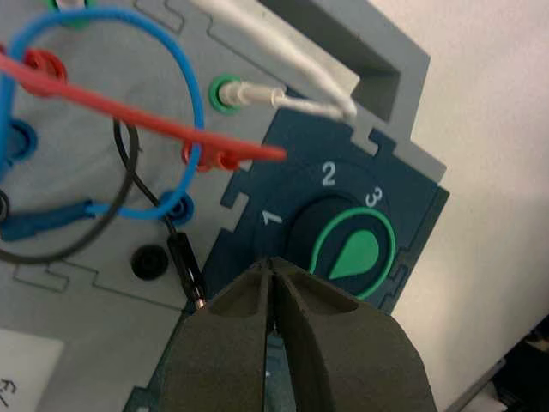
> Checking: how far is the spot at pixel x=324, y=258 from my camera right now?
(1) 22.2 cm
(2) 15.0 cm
2
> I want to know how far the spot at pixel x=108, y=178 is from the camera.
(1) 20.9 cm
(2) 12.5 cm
2
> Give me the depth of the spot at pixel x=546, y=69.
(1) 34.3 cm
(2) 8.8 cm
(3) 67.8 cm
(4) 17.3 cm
1
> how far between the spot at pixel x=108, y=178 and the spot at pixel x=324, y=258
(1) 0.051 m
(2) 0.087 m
2
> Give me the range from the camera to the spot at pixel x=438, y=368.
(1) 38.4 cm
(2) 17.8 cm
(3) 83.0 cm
1
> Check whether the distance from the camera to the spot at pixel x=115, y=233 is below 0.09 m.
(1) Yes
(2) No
2
